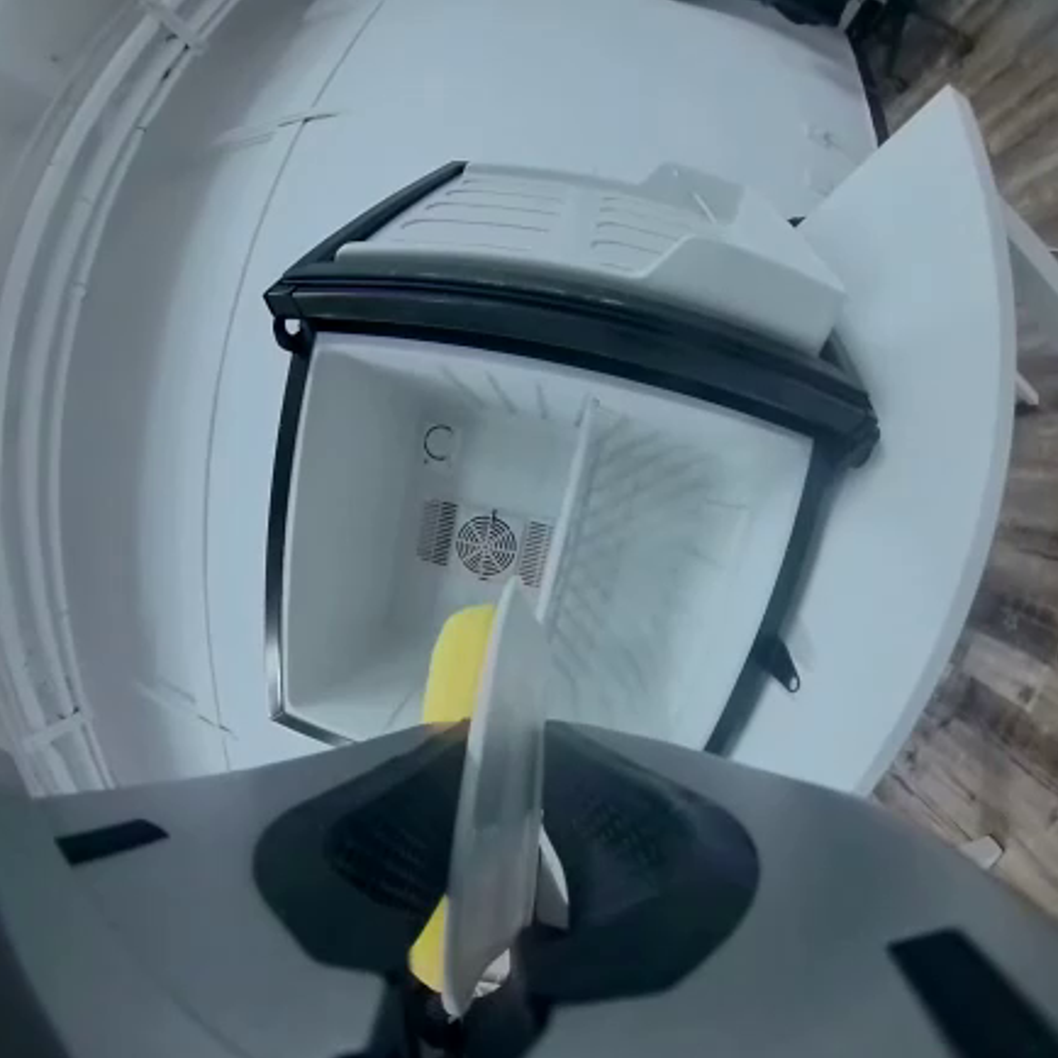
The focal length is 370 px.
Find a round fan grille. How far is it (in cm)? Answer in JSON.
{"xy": [486, 542], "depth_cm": 48.9}
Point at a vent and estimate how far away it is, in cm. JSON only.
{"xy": [437, 520], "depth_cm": 49.8}
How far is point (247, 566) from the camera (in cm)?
106.9
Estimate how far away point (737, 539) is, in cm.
32.2
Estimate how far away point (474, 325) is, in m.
0.225
